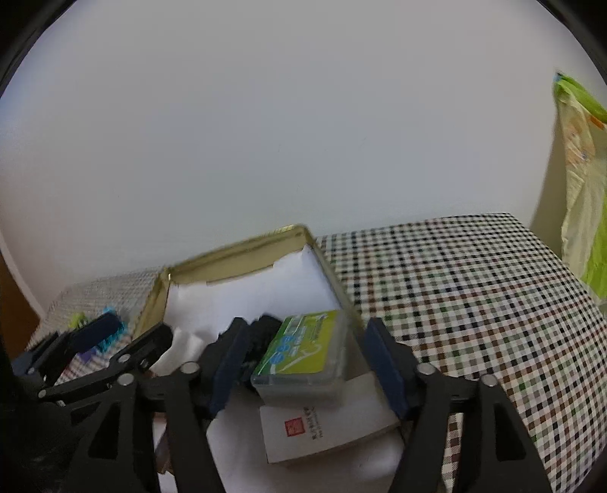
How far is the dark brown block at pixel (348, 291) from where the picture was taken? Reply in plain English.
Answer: I don't see the dark brown block anywhere in the frame.
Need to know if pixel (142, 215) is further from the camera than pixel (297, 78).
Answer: yep
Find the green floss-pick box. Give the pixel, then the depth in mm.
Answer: (304, 356), 126 mm
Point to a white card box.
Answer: (326, 425)
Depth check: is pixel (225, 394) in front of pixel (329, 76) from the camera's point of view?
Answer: yep
